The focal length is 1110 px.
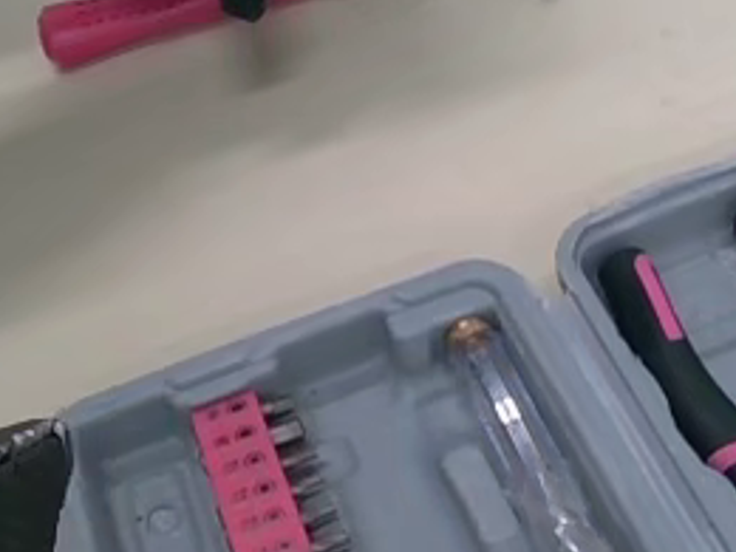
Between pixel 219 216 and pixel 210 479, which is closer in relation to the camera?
pixel 210 479

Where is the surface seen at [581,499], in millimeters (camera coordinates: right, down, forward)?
(46, 48, 238)

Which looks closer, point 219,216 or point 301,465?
point 301,465

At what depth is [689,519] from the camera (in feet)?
0.750

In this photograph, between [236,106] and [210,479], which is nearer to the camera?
[210,479]

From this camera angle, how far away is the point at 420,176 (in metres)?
0.320

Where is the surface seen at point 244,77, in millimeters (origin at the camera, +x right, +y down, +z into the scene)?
(-39, -62, 358)

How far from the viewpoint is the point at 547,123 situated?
1.070ft

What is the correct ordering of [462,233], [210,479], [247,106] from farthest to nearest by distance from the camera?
[247,106] → [462,233] → [210,479]

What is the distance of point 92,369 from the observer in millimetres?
292

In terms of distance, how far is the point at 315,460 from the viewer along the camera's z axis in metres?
0.256

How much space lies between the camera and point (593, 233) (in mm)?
277

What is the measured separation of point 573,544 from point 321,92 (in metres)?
0.172

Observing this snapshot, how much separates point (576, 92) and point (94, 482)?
0.177 metres

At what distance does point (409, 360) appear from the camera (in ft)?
0.882

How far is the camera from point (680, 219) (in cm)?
28.0

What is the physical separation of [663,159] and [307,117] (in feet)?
0.346

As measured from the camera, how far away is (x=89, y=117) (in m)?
0.357

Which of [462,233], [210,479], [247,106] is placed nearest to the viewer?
[210,479]

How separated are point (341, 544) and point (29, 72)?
0.706ft

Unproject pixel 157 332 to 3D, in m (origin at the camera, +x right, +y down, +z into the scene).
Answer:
(-0.056, 0.015, 0.297)

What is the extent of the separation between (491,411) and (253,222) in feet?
0.321

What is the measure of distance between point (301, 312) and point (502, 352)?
0.189 ft
